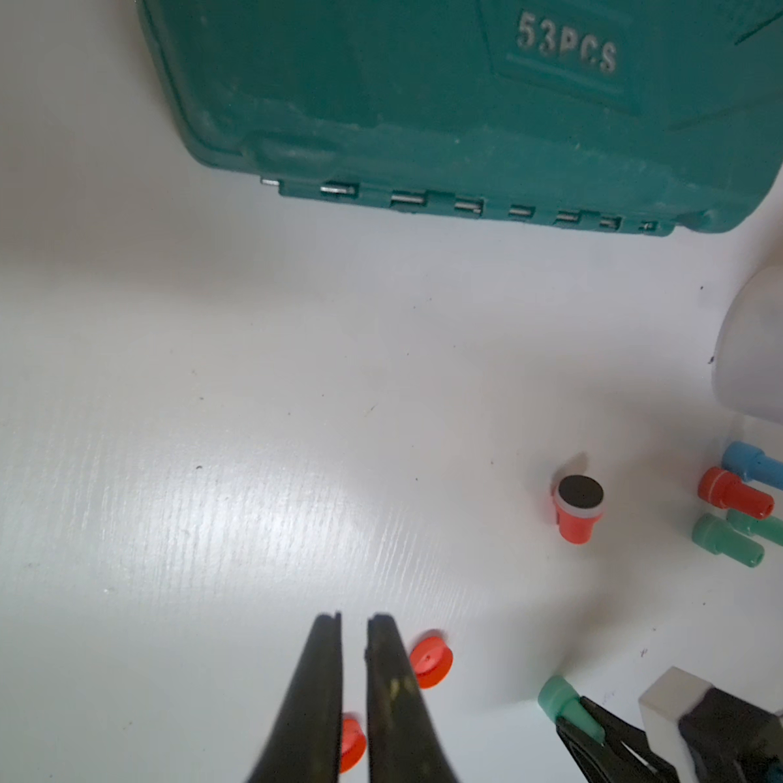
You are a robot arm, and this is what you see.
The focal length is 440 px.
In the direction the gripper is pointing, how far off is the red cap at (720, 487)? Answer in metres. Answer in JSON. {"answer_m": 0.193}
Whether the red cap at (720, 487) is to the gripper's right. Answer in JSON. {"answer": true}
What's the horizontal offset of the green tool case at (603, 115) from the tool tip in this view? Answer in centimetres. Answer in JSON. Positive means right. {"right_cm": 7.7}
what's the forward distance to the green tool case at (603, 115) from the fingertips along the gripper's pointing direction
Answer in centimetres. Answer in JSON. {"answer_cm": 9.6}
